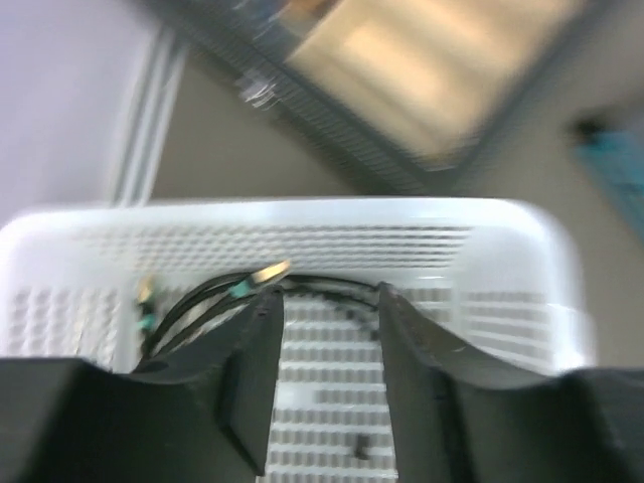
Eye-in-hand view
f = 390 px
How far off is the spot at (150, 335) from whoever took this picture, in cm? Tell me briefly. The z-distance from the camera to the spot at (150, 335) is 31.4 cm.
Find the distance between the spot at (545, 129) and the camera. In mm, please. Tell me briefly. Seen from the camera, the spot at (545, 129) lies at a depth of 324 mm.
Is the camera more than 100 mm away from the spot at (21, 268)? yes
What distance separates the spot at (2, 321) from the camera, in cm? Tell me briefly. Along the camera's viewing axis, the spot at (2, 321) is 23.4 cm out.
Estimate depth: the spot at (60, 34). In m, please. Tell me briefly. The distance from the camera to the spot at (60, 34) is 0.322 m.
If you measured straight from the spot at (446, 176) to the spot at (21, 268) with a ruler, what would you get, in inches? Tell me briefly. The spot at (21, 268) lies at a distance from the spot at (446, 176) of about 10.7 in.
